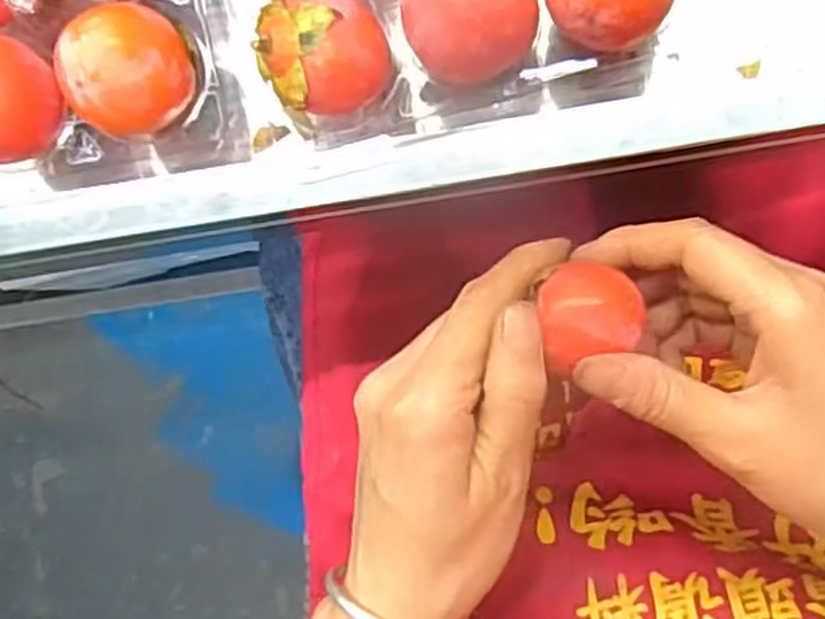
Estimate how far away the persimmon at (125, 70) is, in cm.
27.3
